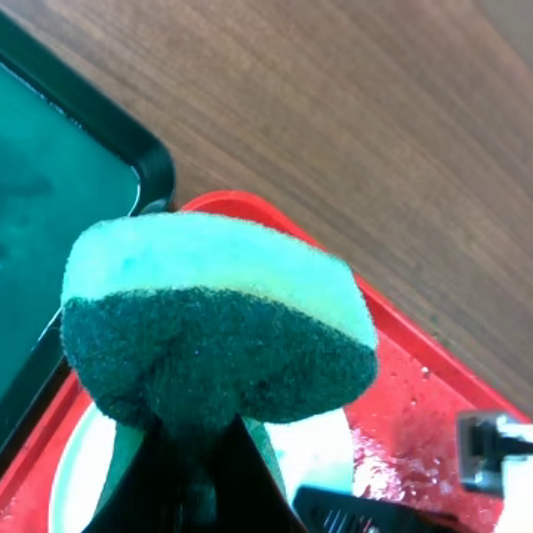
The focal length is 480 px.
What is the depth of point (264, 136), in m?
0.313
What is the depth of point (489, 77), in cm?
39.2
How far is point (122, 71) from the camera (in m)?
0.279
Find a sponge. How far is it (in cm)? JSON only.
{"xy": [218, 327], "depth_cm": 7.5}
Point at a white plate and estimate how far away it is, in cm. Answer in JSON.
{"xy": [313, 438], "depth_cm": 31.3}
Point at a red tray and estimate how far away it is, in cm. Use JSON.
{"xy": [401, 416], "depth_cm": 34.5}
